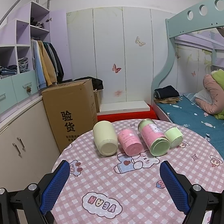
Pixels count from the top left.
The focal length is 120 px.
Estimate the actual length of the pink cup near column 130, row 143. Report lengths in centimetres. Roughly 9.1 centimetres at its longest.
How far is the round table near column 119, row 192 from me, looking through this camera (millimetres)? Its depth is about 272 millimetres.
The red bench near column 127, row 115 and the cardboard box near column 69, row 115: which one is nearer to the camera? Should be the cardboard box.
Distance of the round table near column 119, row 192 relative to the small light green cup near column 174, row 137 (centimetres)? That's roughly 23.7 centimetres.
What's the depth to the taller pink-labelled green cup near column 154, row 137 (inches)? 13.7 inches or so.
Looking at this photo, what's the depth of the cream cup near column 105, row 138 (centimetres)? It's about 36.5 centimetres away.
